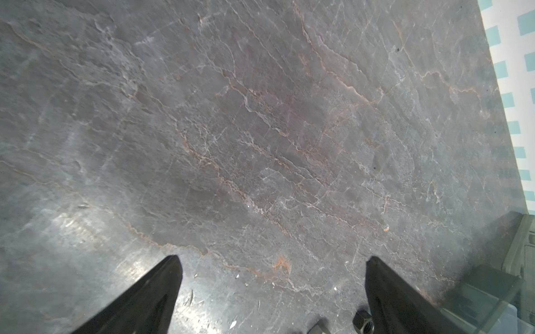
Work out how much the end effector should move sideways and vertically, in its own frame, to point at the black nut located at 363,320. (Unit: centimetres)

Right 10.1cm; down 14.6cm.

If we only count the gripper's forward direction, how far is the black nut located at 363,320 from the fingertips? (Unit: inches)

Around 1.8in.

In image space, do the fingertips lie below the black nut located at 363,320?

No.

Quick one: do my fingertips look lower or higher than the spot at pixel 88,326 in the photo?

Higher.

